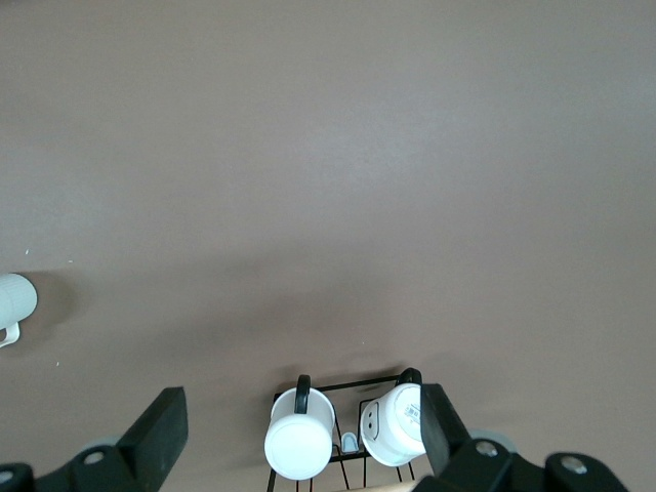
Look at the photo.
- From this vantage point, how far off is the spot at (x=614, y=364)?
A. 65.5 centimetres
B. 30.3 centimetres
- A
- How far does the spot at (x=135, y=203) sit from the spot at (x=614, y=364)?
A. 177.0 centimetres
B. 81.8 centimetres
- B
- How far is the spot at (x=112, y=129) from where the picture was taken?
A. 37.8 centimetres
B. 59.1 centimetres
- B
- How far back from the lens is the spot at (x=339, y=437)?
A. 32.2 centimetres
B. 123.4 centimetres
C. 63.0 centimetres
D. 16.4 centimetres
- C
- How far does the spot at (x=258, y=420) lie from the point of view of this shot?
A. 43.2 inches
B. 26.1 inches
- B
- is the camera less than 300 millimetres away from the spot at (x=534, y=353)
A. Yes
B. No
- B
